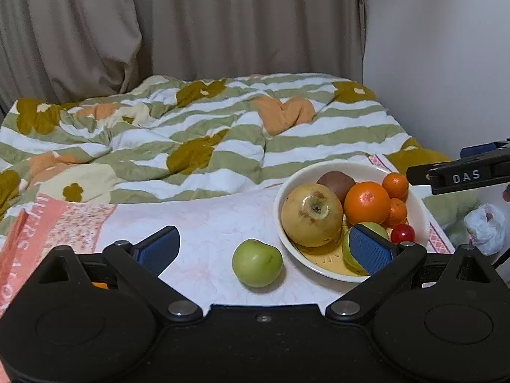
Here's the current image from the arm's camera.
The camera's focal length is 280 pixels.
Prompt: how far and which way, in camera directions (left/right, up/down, forward/back), is the green apple at pixel (256,262) from the pink cloth at pixel (197,226)? Roughly is fine.
Response: 3 inches to the right, then 1 inch down, then 4 inches back

Prompt: Would the green apple turn out too wide for fingers spreading to 1 inch?
Response: yes

